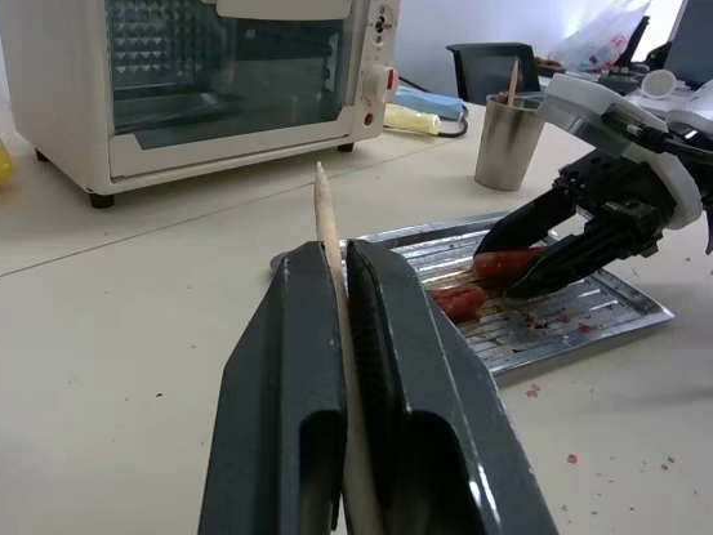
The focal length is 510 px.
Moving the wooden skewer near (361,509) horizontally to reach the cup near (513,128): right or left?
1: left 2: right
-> 2: right
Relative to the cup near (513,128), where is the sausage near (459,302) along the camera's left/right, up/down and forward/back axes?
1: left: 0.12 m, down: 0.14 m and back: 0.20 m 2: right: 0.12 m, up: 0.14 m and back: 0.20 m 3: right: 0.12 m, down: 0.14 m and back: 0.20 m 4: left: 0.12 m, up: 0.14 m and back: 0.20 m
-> 1: left: 0.12 m, down: 0.14 m and back: 0.20 m
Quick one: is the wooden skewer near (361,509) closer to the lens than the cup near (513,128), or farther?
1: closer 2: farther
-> 1: closer
